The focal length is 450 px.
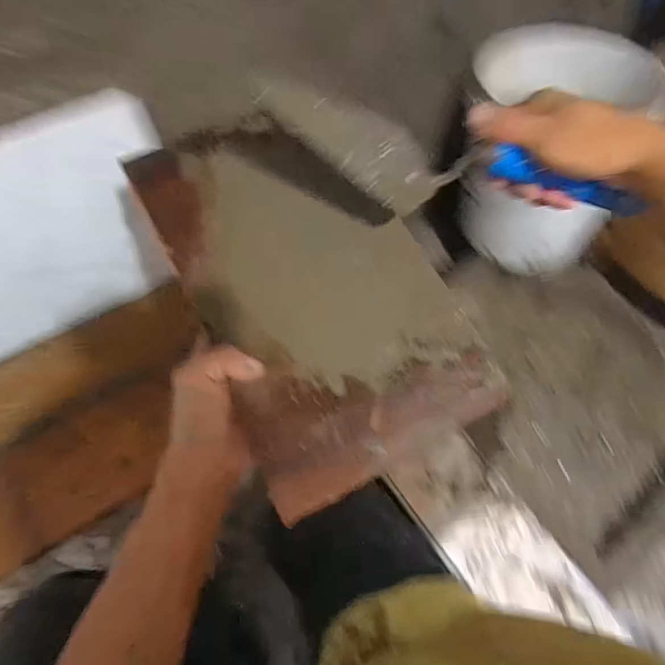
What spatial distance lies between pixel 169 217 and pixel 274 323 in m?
0.140

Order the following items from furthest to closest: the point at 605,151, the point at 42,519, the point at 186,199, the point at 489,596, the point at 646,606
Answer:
the point at 42,519 > the point at 646,606 > the point at 489,596 > the point at 186,199 > the point at 605,151

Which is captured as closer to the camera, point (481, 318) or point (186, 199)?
point (186, 199)

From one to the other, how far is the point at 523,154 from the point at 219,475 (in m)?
0.341

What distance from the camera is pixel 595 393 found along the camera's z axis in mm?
847

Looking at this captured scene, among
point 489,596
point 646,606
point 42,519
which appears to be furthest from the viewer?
point 42,519

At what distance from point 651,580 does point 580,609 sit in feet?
0.858

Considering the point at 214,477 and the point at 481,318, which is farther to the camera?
the point at 481,318

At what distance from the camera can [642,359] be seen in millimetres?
870

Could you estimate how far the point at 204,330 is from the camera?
37.4cm

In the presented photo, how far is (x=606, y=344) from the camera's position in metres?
0.874

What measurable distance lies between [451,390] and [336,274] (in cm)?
13.2

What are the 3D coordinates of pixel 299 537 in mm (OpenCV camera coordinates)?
(-47, 296, 652)

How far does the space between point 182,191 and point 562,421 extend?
2.496 ft

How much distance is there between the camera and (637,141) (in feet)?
0.982

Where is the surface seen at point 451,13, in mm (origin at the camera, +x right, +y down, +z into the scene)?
(177, -474, 663)

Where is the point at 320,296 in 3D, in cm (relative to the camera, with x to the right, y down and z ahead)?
(-1.0, -2.9, 37.1)

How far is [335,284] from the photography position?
1.220ft

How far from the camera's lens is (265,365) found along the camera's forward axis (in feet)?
1.173

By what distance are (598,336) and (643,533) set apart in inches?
14.59

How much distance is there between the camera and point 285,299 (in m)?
0.371

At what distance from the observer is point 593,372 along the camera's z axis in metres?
0.857

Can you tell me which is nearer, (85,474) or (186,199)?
(186,199)
